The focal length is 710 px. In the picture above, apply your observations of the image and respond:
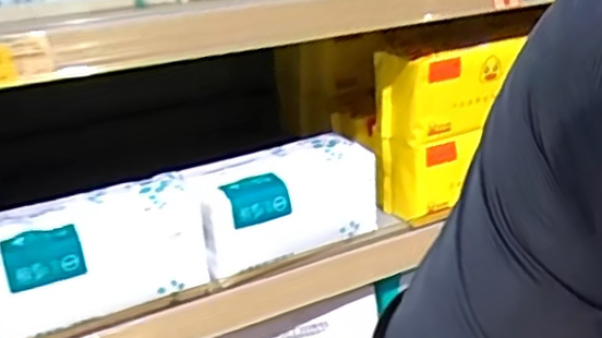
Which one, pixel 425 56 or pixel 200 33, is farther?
pixel 425 56

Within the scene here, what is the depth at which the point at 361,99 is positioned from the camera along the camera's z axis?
0.996m

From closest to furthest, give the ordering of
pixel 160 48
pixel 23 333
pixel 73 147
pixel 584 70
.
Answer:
1. pixel 584 70
2. pixel 160 48
3. pixel 23 333
4. pixel 73 147

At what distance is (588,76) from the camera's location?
0.232m

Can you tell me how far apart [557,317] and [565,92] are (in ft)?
0.281

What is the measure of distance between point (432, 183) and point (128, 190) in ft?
1.109

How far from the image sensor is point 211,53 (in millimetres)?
631

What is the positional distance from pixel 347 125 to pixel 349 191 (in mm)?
135

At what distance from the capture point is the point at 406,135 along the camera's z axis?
82.8 centimetres

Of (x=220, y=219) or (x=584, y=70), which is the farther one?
(x=220, y=219)

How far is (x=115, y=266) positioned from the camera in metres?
0.694

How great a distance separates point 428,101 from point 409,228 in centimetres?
15.3

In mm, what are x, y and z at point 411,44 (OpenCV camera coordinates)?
(125, -141, 795)

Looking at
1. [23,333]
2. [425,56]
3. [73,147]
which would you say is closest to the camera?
[23,333]

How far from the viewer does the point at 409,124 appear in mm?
817

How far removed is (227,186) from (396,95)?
0.717ft

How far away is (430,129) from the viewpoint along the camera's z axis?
799 mm

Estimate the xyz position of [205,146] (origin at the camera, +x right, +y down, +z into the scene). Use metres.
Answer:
(-0.150, -0.035, 1.155)

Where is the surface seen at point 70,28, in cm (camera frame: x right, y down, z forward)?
(-18.2, -11.1, 59.0)

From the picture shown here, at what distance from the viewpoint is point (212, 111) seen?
3.619 ft

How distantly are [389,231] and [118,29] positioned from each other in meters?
0.389

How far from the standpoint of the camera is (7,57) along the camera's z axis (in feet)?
1.864

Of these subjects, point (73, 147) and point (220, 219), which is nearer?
point (220, 219)
